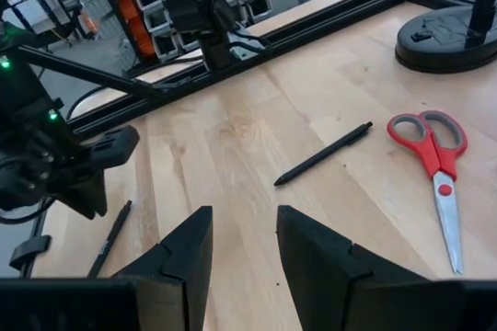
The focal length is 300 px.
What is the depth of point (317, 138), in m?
0.387
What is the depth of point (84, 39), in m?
4.179
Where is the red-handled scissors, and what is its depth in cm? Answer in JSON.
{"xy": [437, 155], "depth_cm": 30.4}
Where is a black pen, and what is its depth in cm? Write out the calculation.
Location: (359, 132)
Endpoints: (275, 186), (372, 124)
Span in pixels = √((372 − 275)² + (186 − 124)²) = 115 px
Real span ≈ 14.5 cm
Depth = focal length × real span / span in pixels = 300 × 14.5 / 115 = 37.8 cm
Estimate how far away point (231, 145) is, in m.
0.432
